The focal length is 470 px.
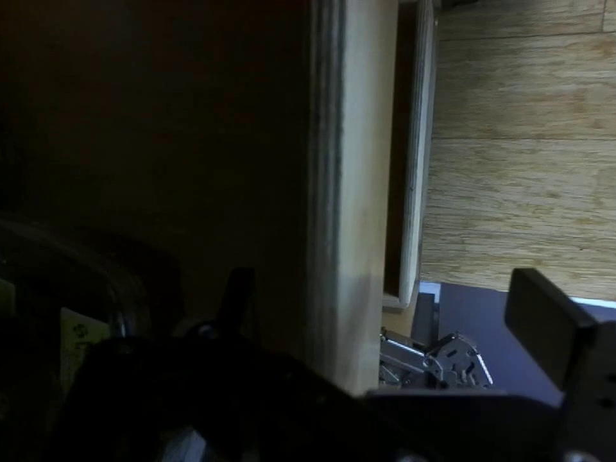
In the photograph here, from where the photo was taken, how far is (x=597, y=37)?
63.8cm

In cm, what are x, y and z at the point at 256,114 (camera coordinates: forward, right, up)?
(20.7, -2.3, 5.1)

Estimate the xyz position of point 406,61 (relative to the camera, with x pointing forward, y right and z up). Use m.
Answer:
(0.485, 0.100, 0.172)

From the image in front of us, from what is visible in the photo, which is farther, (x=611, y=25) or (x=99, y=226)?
(x=611, y=25)

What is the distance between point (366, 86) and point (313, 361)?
0.084 metres

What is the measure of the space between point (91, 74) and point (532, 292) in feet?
0.721

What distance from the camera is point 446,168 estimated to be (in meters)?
0.724

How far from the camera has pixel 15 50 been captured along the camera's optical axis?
244 mm

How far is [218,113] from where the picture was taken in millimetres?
213

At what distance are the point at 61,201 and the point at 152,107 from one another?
0.080m

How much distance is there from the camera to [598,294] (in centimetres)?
70.1

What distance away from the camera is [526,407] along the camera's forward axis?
0.093m

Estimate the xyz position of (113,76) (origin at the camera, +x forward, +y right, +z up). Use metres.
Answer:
(0.229, -0.096, 0.076)

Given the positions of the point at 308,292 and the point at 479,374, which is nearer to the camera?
the point at 308,292

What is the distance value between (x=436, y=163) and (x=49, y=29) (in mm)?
590

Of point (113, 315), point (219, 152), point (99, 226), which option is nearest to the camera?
point (113, 315)

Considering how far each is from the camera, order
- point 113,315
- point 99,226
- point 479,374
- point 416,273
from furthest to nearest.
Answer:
1. point 416,273
2. point 479,374
3. point 99,226
4. point 113,315

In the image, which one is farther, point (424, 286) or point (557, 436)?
point (424, 286)

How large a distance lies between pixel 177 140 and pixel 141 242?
58 mm

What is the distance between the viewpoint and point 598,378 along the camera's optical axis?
93mm

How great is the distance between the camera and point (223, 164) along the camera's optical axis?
217 millimetres

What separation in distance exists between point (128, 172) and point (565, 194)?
2.105 feet

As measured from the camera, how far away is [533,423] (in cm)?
8.6
